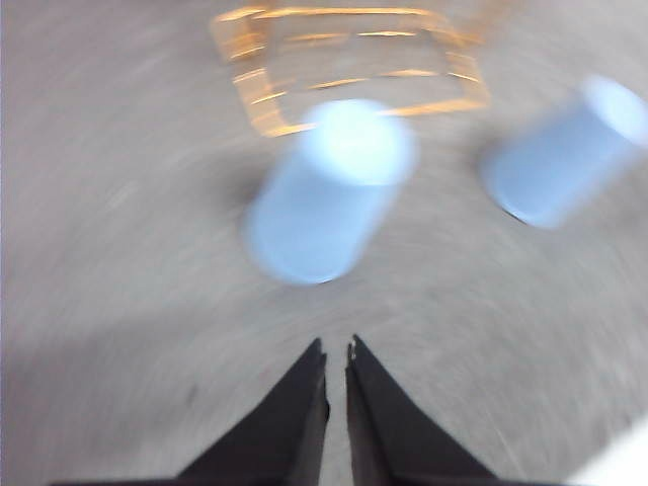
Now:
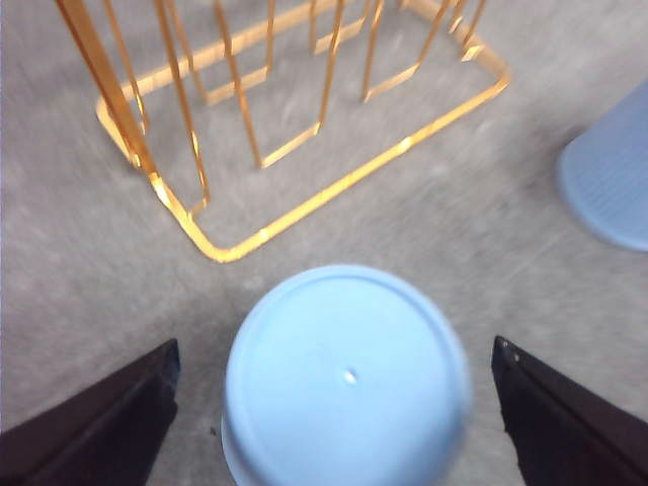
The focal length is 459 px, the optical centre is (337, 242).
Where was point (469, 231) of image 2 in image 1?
[425, 175]
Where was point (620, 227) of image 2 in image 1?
[515, 203]
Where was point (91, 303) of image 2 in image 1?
[185, 126]
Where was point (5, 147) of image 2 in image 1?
[150, 18]
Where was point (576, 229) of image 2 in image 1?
[489, 198]
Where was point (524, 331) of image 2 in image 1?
[438, 238]
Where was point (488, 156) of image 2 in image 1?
[451, 139]
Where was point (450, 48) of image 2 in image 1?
[449, 69]
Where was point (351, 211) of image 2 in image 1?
hidden
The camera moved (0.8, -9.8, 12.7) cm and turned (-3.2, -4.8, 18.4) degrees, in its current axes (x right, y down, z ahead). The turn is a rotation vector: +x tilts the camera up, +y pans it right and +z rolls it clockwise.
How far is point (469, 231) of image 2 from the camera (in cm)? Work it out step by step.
Match in image 1: (425, 175)
Lens distortion: small
With the camera's turn undone = (425, 175) rotated by (3.2, 4.8, -18.4) degrees = (435, 116)
Shift in y = 116 - 231 = -115 px
Pixels from centre = 116 - 242 = -126 px
Depth = (focal length * move down - pixels from centre * move ahead) / shift = (459 * (-9.8) - (-126) * 12.7) / (-115) = (-4498.2 - (-1600.2)) / (-115) = -2898 / (-115) = 25.2 cm
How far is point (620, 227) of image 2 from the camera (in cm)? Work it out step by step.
Match in image 1: (515, 203)
Lens distortion: small
With the camera's turn undone = (515, 203) rotated by (3.2, 4.8, -18.4) degrees = (535, 112)
Shift in y = 112 - 227 = -115 px
Pixels from centre = 112 - 242 = -130 px
Depth = (focal length * move down - pixels from centre * move ahead) / shift = (459 * (-9.8) - (-130) * 12.7) / (-115) = (-4498.2 - (-1651)) / (-115) = -2847.2 / (-115) = 24.8 cm
